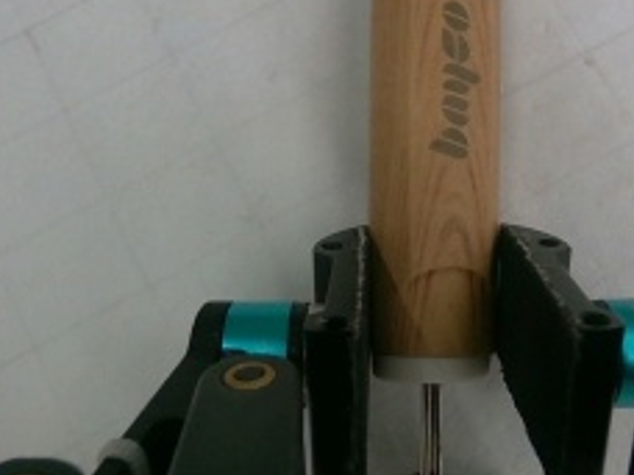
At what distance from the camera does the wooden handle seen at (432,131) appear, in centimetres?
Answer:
8.5cm.
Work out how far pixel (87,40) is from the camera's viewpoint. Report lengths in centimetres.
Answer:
12.1cm.
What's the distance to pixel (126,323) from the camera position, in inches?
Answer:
4.3in.
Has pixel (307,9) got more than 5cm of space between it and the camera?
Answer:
Yes.
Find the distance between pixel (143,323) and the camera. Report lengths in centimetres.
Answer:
11.0cm.
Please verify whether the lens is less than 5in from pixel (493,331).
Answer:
Yes.
